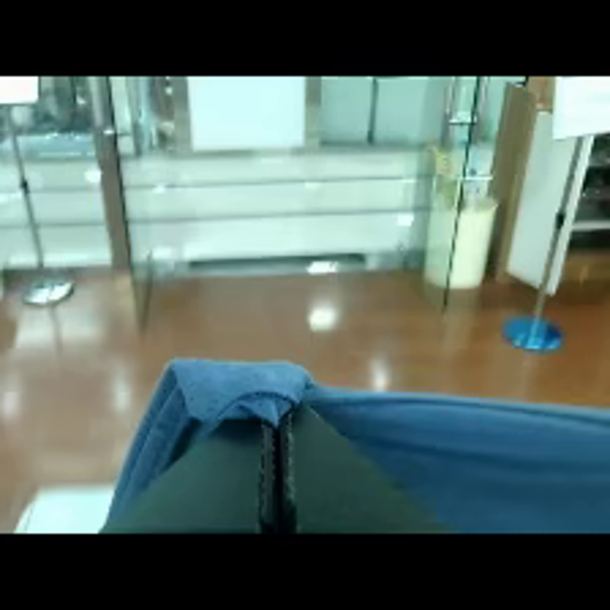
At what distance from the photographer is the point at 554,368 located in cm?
126.4

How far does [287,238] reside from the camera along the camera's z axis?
1.59m

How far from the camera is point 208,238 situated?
1570mm

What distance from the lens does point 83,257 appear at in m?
1.59

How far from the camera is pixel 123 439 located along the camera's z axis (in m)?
1.09

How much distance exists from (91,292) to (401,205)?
2.495ft

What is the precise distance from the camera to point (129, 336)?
1.36m

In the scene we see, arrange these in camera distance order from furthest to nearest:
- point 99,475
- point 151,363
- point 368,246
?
point 368,246 > point 151,363 > point 99,475

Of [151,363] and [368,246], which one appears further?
[368,246]

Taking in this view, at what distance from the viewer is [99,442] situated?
108.1cm

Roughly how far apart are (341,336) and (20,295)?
2.454 ft

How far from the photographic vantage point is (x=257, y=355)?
4.265ft

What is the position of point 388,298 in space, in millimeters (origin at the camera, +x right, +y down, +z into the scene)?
(239, -40, 1502)

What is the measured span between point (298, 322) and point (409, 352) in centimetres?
24.9

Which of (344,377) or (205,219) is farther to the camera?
(205,219)

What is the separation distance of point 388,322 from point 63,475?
2.390ft

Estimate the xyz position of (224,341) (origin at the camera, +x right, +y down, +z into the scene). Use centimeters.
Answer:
(-12.2, 5.3, 134.2)

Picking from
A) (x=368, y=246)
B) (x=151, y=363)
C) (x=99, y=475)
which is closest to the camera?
(x=99, y=475)

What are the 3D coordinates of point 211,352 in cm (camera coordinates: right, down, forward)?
(-14.6, 7.4, 131.0)

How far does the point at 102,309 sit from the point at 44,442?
1.427 feet

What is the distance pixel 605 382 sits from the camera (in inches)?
48.38

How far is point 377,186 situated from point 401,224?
117 mm
